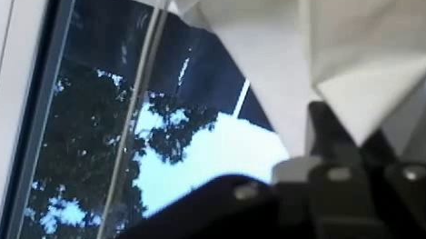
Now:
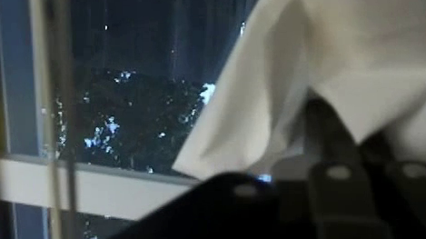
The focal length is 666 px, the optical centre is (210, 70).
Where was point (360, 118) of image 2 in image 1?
moved
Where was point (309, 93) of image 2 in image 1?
moved
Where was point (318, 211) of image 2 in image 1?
on the gripper
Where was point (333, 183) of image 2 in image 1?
on the gripper
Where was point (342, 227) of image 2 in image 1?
on the gripper
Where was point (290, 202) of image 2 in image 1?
on the gripper
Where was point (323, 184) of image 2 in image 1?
on the gripper
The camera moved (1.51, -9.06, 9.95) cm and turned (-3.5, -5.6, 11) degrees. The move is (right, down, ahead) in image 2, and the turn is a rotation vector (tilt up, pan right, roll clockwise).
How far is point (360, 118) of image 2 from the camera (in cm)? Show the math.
Match in image 1: it moved, so can't triangulate
Depth ~ 14.6 cm
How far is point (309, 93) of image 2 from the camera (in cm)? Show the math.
Match in image 1: it moved, so can't triangulate
Depth ~ 15.8 cm
